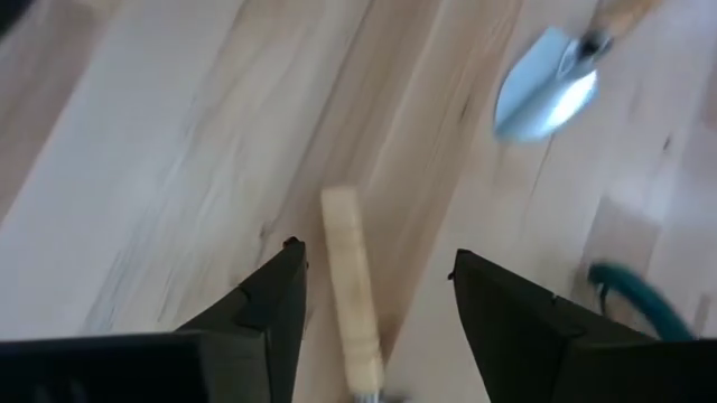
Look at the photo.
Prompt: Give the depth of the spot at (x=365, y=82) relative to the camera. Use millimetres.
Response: 178 millimetres.

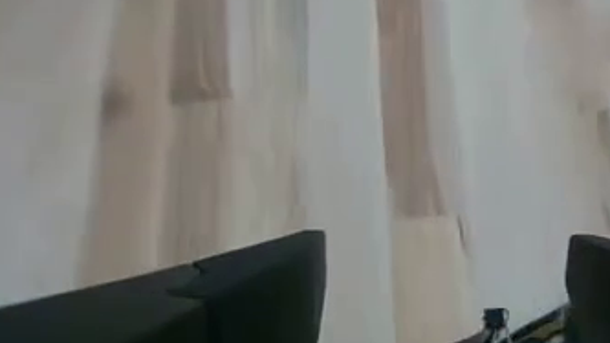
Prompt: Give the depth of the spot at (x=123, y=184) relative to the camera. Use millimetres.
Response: 366 millimetres.

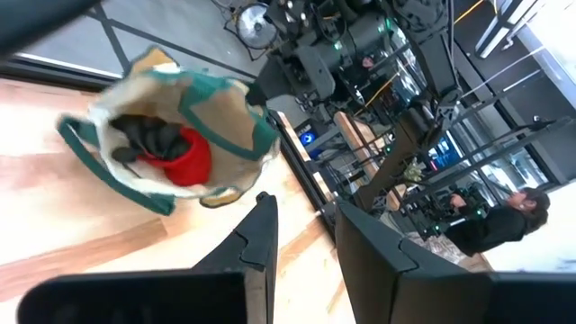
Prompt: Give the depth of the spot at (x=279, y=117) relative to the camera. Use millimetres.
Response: 893 millimetres.

